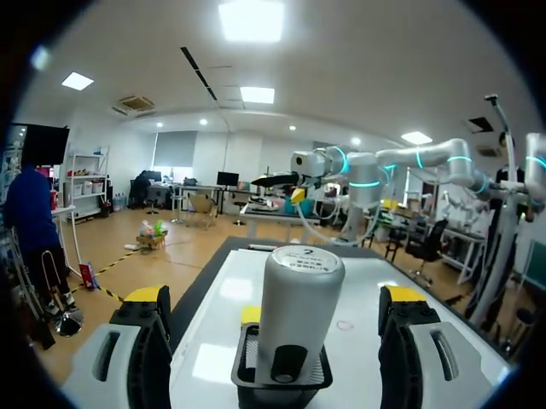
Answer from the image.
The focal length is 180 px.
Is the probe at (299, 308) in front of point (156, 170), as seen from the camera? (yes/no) yes
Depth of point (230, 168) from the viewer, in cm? 490.2cm
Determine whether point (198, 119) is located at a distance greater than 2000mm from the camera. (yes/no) yes
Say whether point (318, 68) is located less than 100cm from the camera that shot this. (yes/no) no
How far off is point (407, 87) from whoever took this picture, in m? 1.559m
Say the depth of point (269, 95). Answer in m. 2.779m
